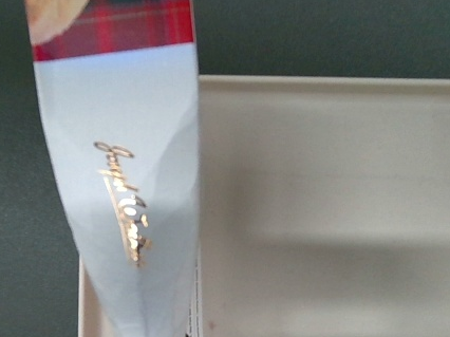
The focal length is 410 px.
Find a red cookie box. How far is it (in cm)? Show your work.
Pixel: (125, 171)
Edges: (63, 207), (199, 187)
Size in the image = sqrt((199 - 63)^2 + (207 - 187)^2) = 137 px
Actual size: about 3.2 cm
Distance = focal length * actual size / size in the image = 410 * 3.2 / 137 = 9.6 cm
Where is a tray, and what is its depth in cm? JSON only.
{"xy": [355, 224], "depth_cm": 21.5}
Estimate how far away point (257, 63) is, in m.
0.21
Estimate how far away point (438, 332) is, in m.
0.21
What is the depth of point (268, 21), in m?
0.21
